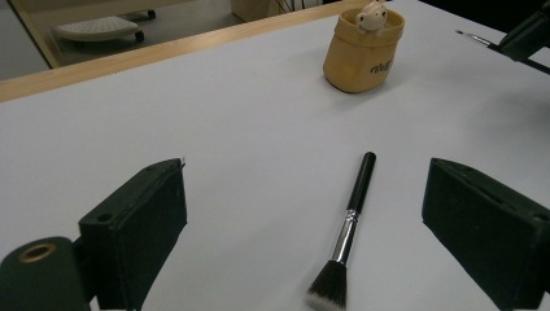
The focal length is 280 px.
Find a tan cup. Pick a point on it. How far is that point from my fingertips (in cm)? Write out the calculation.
Where the fingertips would meet: pixel (300, 171), depth ~ 11.2 cm
Tan cup: pixel (361, 52), depth ~ 30.8 cm
Forward = object depth - fingertip depth = 30.8 - 11.2 = 19.6 cm
Right of the fingertips ~ 8.5 cm
Down from the fingertips ~ -11.9 cm
Straight-line distance = sqrt(forward**2 + right**2 + down**2) = sqrt(19.6**2 + 8.5**2 + (-11.9)**2) = 24.5 cm
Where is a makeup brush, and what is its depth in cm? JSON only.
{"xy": [327, 292], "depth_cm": 17.2}
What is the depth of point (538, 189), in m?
0.252
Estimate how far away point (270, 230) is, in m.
0.216
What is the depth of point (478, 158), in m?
0.277
